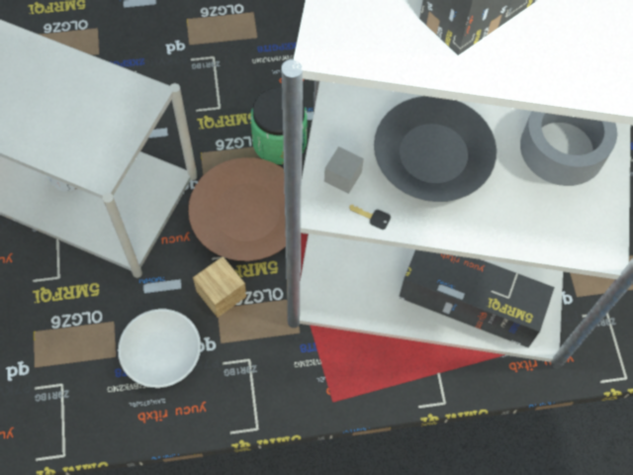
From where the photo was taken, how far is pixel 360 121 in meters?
1.177

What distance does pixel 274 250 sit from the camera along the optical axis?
1.442 m

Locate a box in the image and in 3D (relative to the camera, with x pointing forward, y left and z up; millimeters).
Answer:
[478,295], at (1344, -233, -83)

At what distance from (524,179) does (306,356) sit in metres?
0.442

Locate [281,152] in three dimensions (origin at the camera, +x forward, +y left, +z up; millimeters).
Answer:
(1490, 56, 135)

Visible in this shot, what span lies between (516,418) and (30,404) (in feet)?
4.353

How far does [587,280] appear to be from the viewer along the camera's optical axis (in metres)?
1.452

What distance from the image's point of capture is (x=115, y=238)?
145.3cm

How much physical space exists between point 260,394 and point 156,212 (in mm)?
337

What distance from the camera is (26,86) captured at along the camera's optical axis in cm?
128.5

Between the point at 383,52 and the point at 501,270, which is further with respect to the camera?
the point at 501,270

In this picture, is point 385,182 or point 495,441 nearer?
point 385,182

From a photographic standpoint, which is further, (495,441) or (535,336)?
(495,441)

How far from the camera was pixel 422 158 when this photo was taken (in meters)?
1.150

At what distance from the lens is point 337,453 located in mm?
2252

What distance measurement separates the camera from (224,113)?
5.148ft

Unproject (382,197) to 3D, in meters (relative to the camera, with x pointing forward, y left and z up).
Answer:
(1.131, -0.080, 0.049)

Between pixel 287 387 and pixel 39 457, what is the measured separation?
36.5 cm
